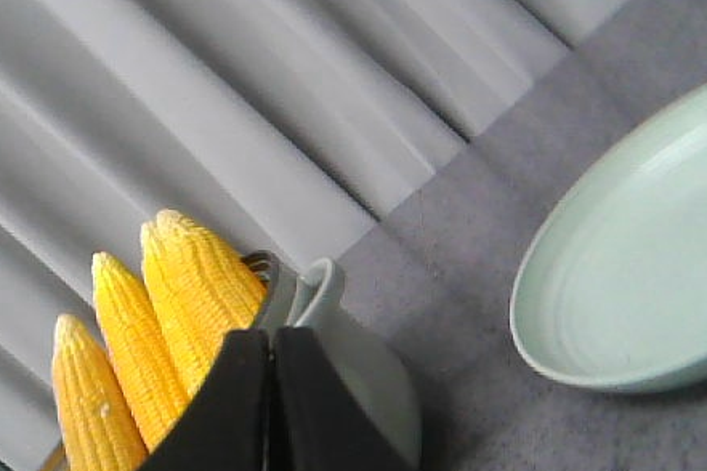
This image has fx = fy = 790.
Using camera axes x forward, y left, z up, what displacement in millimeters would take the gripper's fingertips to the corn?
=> 385, 104, -136
